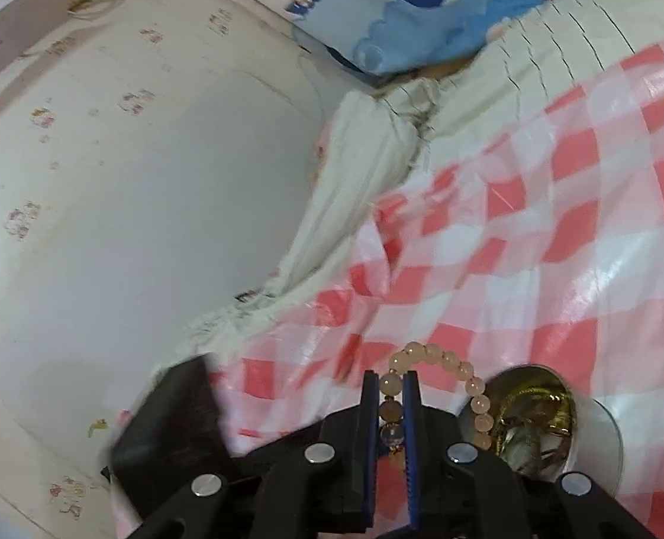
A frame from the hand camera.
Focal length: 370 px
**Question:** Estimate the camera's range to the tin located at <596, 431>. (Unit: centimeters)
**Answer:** 11.8

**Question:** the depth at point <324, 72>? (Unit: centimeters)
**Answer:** 103.7

